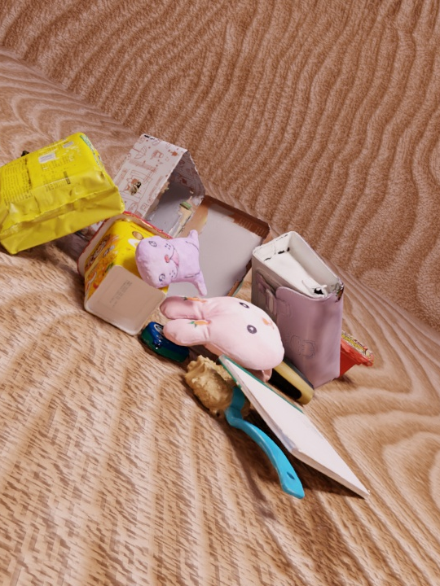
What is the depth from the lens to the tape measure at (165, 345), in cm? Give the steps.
Edge pixels: (144, 327), (184, 361)
Real size parallel to the image plane ≈ 6.4 cm
Size in pixels = √((184 - 144)² + (361 - 327)²) = 52 px
Focal length ≈ 750 px
Depth = focal length × real size / size in pixels = 750 × 6.4 / 52 = 92.3 cm
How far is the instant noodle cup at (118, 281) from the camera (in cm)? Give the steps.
Edge pixels: (127, 213), (127, 333)
Real size parallel to the image plane ≈ 15.0 cm
Size in pixels = 333 - 213 = 120 px
Depth = focal length × real size / size in pixels = 750 × 15.0 / 120 = 93.8 cm
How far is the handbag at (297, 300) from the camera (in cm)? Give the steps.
Edge pixels: (260, 245), (339, 376)
Real size parallel to the image plane ≈ 22.4 cm
Size in pixels = √((339 - 260)² + (376 - 245)²) = 153 px
Depth = focal length × real size / size in pixels = 750 × 22.4 / 153 = 109.8 cm
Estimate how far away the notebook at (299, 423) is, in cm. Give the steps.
Edge pixels: (219, 357), (368, 496)
Real size parallel to the image plane ≈ 23.6 cm
Size in pixels = √((368 - 219)² + (496 - 357)²) = 204 px
Depth = focal length × real size / size in pixels = 750 × 23.6 / 204 = 86.8 cm
